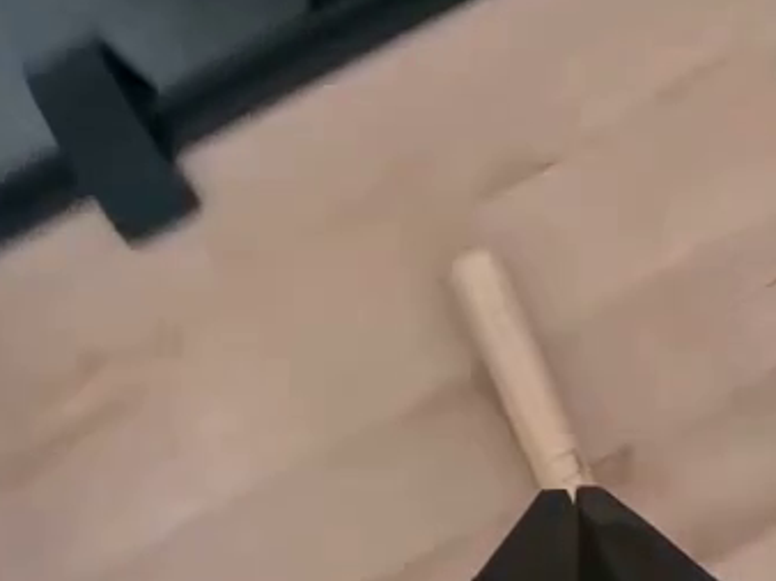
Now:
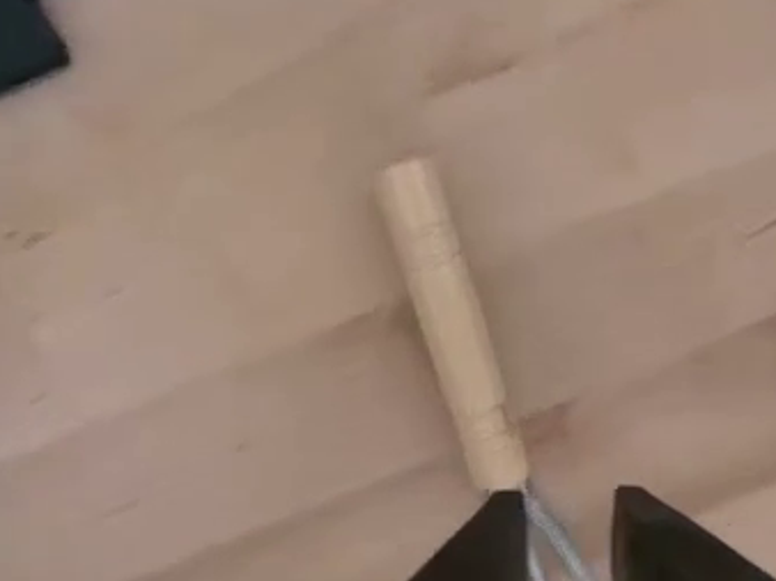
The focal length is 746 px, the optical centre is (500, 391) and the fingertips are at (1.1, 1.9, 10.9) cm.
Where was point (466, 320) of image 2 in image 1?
[536, 379]
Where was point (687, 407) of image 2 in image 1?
[740, 440]
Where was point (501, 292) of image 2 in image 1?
[565, 354]
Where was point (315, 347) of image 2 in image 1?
[409, 416]
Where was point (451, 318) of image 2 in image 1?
[522, 378]
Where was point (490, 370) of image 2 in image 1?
[560, 421]
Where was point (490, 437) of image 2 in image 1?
[564, 478]
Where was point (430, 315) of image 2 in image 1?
[504, 378]
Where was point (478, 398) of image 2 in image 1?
[551, 445]
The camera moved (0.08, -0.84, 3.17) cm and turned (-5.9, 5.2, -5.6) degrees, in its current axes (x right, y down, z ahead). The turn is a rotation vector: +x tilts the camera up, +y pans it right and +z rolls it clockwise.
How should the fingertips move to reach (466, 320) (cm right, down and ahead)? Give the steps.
Match in image 1: (536, 379)
Lens distortion: small
With the camera's turn undone = (536, 379) rotated by (5.9, -5.2, 5.6) degrees = (473, 302)
Shift in y = 302 - 320 = -18 px
Pixels from centre = 302 - 391 = -89 px
Depth = (focal length * move down - pixels from centre * move ahead) / shift = (746 * (-0.84) - (-89) * 3.17) / (-18) = (-626.64 - (-282.13)) / (-18) = -344.51 / (-18) = 19.1 cm
Right of the camera = (x - centre x) * depth / focal length = (466 - 500) * 19.1 / 746 = -0.9 cm
Down from the camera = (y - centre y) * depth / focal length = (320 - 391) * 19.1 / 746 = -1.8 cm
Offset = (right, down, depth) - fingertips = (-0.9, -1.8, 19.1) - (1.1, 1.9, 10.9) = (-2.0, -3.7, 8.2) cm
If I closed now, would that point be between the fingertips? no
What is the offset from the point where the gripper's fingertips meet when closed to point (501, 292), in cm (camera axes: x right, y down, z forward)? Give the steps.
Match in image 1: (565, 354)
Lens distortion: small, but the parallax is too slight for a reliable depth
Estimated depth ≈ 21.1 cm
Right of the camera = (x - centre x) * depth / focal length = (501 - 500) * 21.1 / 746 = 0.0 cm
Down from the camera = (y - centre y) * depth / focal length = (292 - 391) * 21.1 / 746 = -2.8 cm
Offset = (right, down, depth) - fingertips = (0.0, -2.8, 21.1) - (1.1, 1.9, 10.9) = (-1.1, -4.7, 10.2) cm
If I closed now, would that point be between the fingertips? no
